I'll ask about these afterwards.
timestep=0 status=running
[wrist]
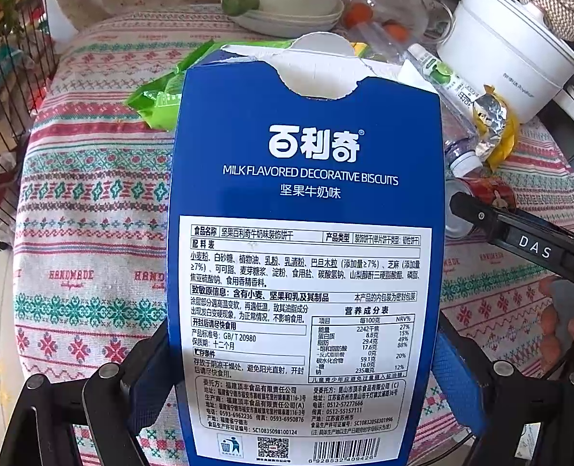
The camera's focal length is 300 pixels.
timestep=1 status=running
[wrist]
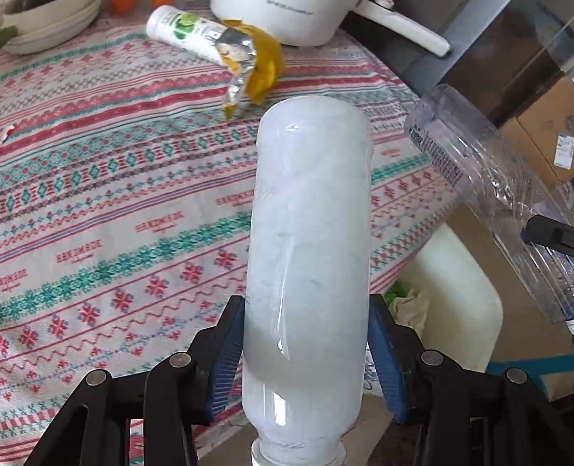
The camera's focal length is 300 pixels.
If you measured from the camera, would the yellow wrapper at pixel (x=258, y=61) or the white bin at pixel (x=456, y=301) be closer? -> yellow wrapper
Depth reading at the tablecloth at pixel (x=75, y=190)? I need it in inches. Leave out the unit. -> 7.8
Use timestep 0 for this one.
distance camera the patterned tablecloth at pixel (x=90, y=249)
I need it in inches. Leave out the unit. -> 6.6
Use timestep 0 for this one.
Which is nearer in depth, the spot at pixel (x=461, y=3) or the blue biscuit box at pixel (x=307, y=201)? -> blue biscuit box at pixel (x=307, y=201)
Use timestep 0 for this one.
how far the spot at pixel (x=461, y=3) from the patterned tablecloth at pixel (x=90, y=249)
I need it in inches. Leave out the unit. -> 21.7
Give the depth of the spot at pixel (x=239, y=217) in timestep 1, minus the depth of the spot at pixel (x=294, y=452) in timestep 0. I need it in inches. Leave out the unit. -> 6.3
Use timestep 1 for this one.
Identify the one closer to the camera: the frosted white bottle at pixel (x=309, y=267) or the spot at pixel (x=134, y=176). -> frosted white bottle at pixel (x=309, y=267)
